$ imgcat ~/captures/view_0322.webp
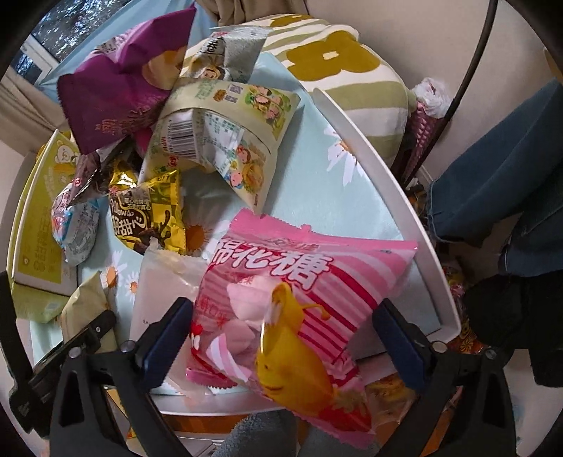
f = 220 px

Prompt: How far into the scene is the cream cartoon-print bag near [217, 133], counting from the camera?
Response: 12.3 centimetres

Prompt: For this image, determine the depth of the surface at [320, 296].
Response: 7.7 centimetres

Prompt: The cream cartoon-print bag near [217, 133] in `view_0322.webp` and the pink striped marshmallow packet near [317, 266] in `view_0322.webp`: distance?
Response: 10.5 centimetres

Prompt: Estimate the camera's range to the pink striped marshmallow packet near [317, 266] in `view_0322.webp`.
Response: 8.3 centimetres

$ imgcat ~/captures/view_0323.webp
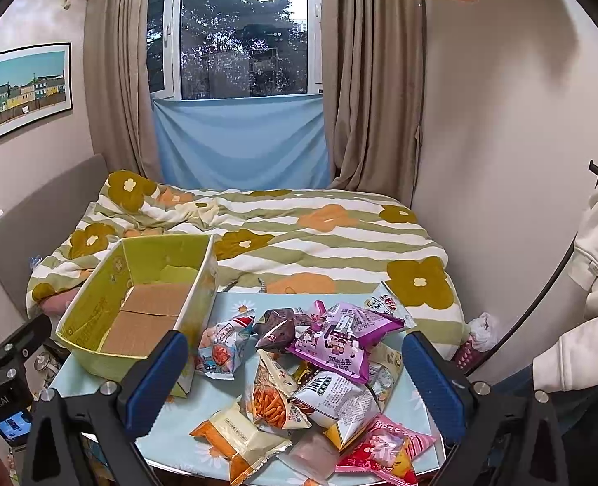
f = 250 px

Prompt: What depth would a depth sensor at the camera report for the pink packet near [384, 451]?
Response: 21.7 centimetres

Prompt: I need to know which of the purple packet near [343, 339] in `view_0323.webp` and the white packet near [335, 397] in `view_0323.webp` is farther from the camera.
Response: The purple packet

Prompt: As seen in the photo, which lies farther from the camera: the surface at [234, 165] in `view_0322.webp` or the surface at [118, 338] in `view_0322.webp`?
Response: The surface at [118, 338] in `view_0322.webp`

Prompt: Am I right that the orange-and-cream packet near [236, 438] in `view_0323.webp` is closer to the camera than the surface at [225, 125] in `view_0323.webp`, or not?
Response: Yes

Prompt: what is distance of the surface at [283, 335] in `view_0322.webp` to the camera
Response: 6.8 centimetres

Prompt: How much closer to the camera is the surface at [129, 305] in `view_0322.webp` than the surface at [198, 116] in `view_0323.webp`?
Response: 126.7 centimetres

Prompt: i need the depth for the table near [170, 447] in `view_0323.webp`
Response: 24.8 centimetres

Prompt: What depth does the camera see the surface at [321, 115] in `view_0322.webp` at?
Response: 15.9 centimetres

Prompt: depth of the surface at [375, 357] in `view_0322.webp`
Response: 10.2 centimetres

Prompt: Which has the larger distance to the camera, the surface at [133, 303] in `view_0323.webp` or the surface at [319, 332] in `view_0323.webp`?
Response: The surface at [133, 303] in `view_0323.webp`

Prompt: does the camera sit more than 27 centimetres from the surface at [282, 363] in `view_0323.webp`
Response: Yes

